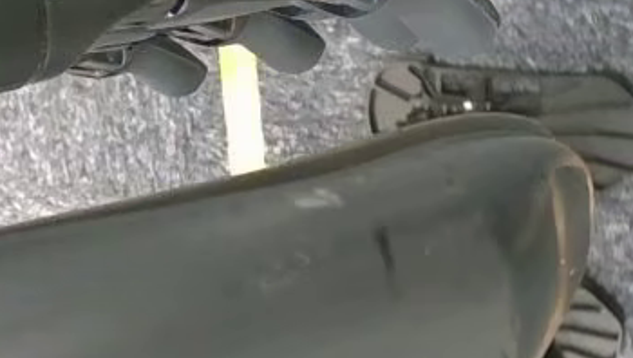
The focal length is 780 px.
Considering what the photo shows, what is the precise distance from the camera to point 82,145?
2.910 ft

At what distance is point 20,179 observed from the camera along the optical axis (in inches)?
37.93

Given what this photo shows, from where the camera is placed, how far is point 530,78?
1.945ft

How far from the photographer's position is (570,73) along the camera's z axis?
23.01 inches

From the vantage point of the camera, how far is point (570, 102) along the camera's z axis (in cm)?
58.1

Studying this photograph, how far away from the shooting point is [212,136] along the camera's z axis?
78.3 cm

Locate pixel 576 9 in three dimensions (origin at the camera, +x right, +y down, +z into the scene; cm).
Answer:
(18.3, -11.9, 56.7)

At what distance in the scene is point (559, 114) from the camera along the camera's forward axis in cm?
58.7

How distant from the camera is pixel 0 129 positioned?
0.945 m

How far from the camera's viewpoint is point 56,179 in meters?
0.930
